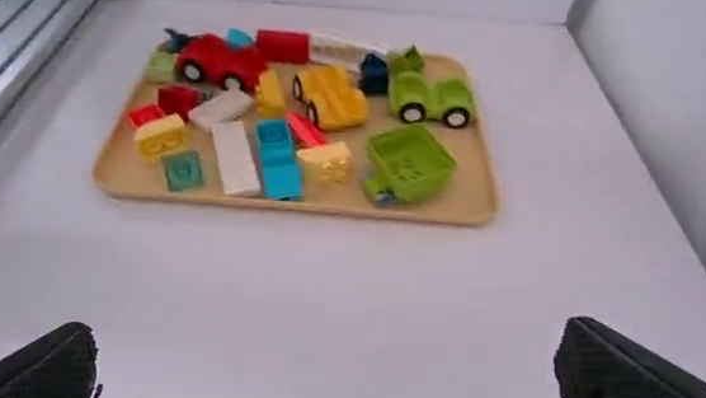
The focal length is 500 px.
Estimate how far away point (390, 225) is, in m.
0.45
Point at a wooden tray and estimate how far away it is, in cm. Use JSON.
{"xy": [467, 204], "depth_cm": 46.9}
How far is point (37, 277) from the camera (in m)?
0.39
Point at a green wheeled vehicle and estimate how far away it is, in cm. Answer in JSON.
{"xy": [417, 102], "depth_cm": 52.9}
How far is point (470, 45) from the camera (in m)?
0.68
